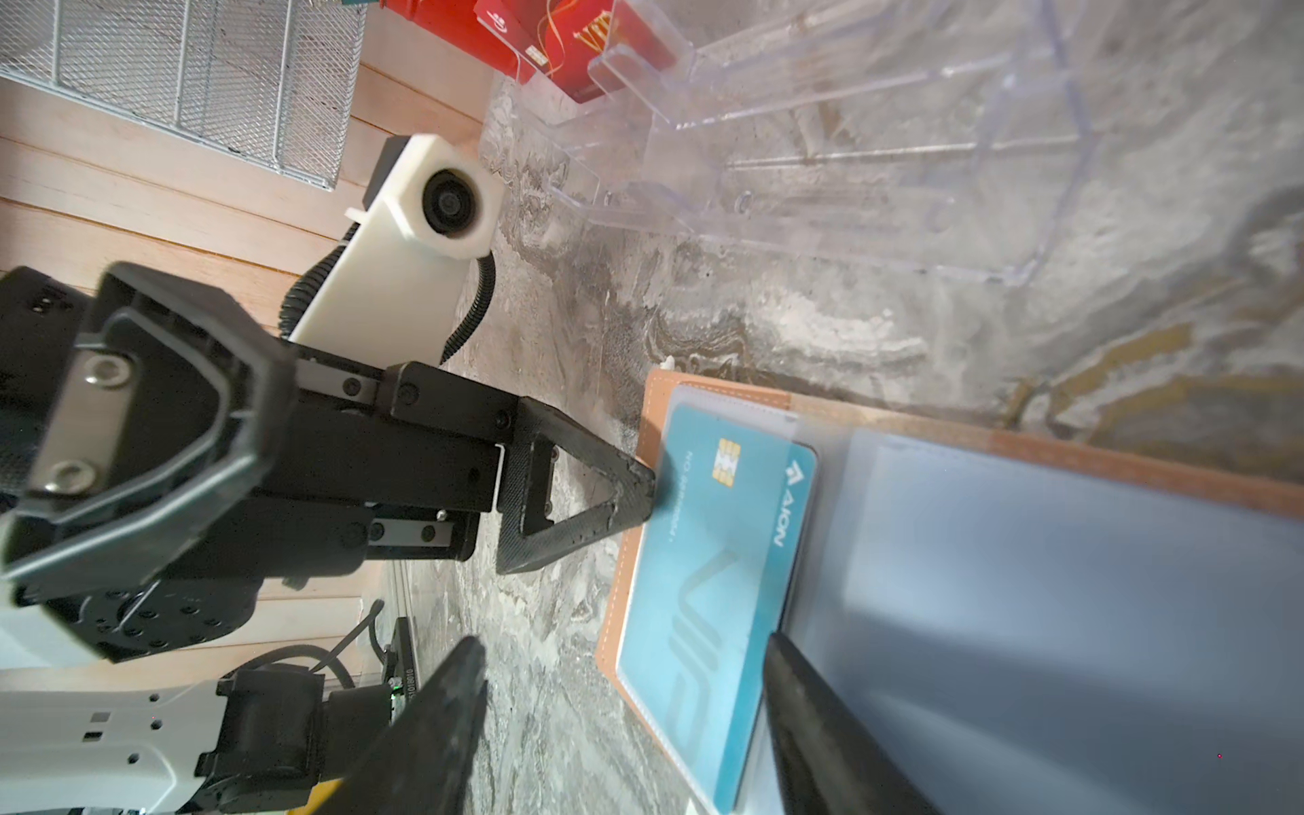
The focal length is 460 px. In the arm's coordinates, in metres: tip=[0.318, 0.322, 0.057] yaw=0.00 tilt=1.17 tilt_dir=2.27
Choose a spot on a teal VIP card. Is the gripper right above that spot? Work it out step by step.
Teal VIP card: pixel (717, 553)
Where the gripper would land: (767, 643)
Offset right in the image: about -0.008 m
Offset up in the image: about 0.021 m
Image right, in the arm's axes = (cos(yaw), sin(yaw)) = (cos(0.00), sin(0.00)) = (1.000, 0.000)
Image up, in the arm's axes = (-sin(yaw), cos(yaw)) = (0.000, 1.000)
Move = offset right * image right + offset up * image up = -0.008 * (1.000, 0.000) + 0.021 * (0.000, 1.000) = (-0.008, 0.021) m
New position = tip + move = (0.318, 0.322) + (-0.008, 0.021) = (0.310, 0.343) m
Length of the move = sqrt((-0.008)^2 + 0.021^2) = 0.022 m
Lined up (within 0.02 m)? 0.022 >= 0.02, so no
